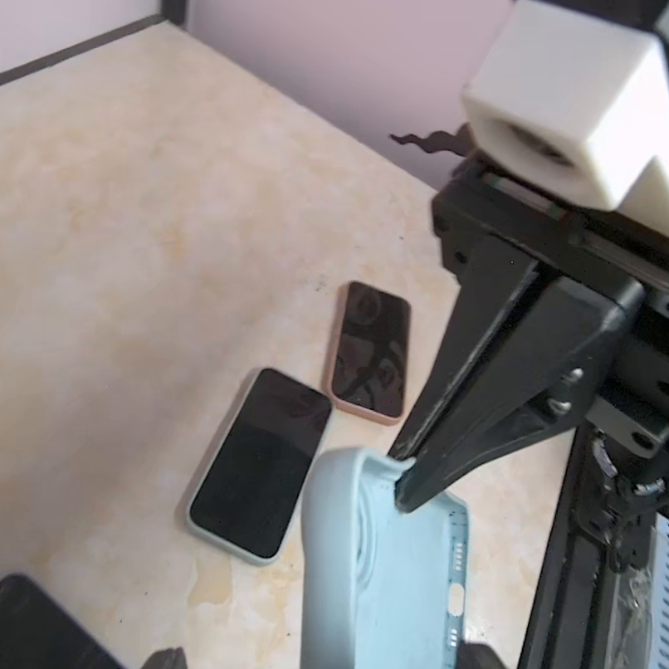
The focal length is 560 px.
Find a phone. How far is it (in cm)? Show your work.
Pixel: (244, 502)
Edge pixels: (224, 548), (299, 382)
Span in pixels = √((299 - 224)² + (548 - 382)²) = 182 px
Physical span ≈ 14.6 cm
Depth = focal length · physical span / span in pixels = 560 · 14.6 / 182 = 44.9 cm
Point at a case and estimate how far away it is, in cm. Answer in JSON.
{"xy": [383, 561], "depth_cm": 15.9}
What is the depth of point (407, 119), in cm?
78.2
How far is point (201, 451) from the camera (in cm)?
43.4
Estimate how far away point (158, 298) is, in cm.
50.7
